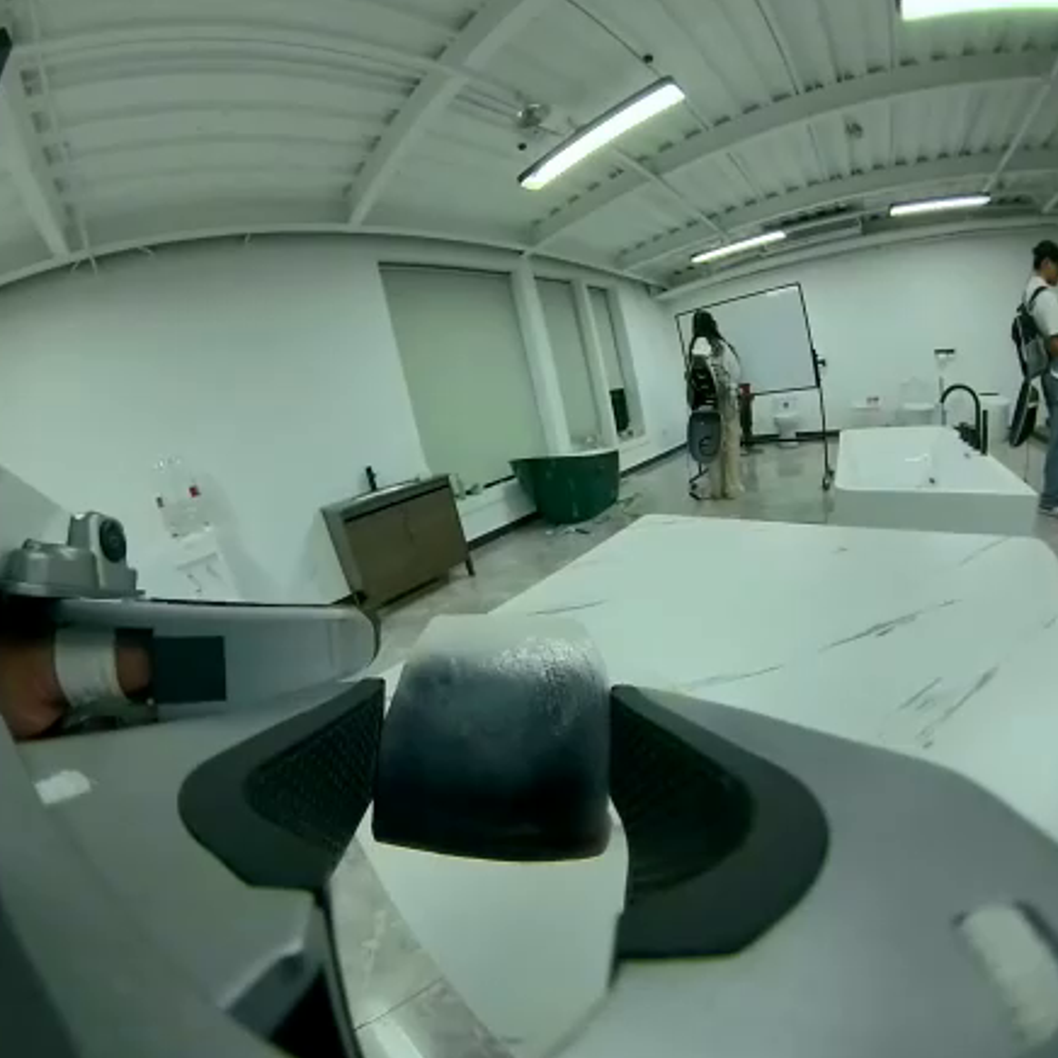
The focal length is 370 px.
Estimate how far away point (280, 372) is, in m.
6.401
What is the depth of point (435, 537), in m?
7.039
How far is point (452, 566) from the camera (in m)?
7.278
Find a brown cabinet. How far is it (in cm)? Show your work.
Pixel: (399, 535)
Opposite edges: (383, 489), (417, 590)
Size in the image = sqrt((417 - 383)^2 + (590 - 489)^2) = 107 px
Actual size ≈ 199.7 cm
Depth = focal length * actual size / size in the image = 370 * 199.7 / 107 = 690.6 cm
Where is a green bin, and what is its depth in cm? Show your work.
Pixel: (578, 484)
Opposite edges: (528, 492), (620, 482)
Size in the image = sqrt((620 - 528)^2 + (492 - 482)^2) = 93 px
Actual size ≈ 242.3 cm
Depth = focal length * actual size / size in the image = 370 * 242.3 / 93 = 964.0 cm
